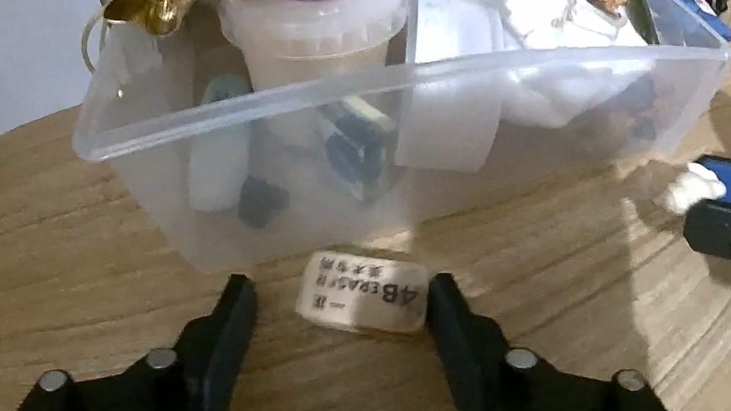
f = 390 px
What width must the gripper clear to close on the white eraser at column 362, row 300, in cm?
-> 2.4 cm
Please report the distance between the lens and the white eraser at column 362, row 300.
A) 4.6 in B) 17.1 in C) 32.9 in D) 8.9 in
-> A
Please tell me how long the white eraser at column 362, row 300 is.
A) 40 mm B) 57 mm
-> A
